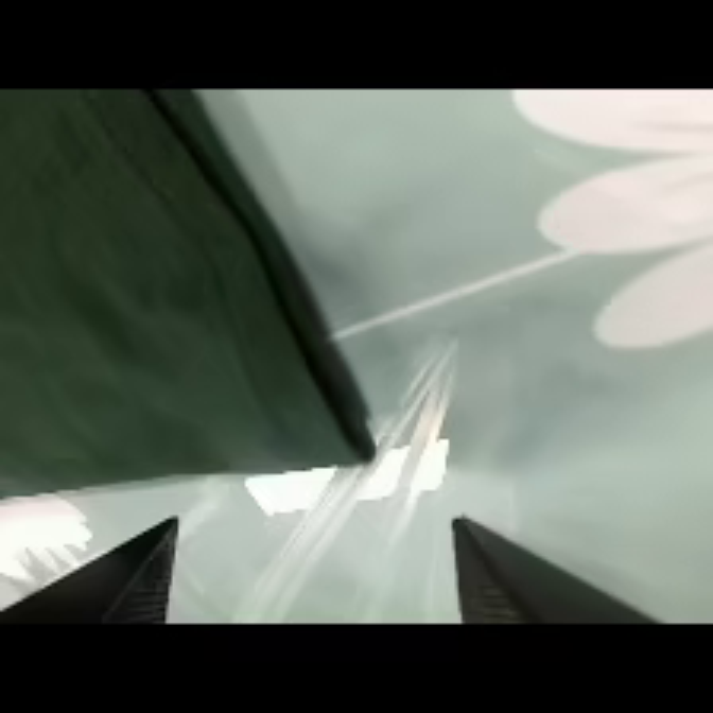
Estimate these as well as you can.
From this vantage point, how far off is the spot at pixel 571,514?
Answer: 18.7 cm
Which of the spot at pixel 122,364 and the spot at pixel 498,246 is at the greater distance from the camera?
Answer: the spot at pixel 122,364
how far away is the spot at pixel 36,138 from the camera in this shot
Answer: 18.8 cm
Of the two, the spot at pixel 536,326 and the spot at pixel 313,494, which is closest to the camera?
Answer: the spot at pixel 536,326
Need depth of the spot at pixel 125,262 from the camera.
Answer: 20.1 cm
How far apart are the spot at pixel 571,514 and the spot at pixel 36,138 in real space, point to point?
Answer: 16.8 cm
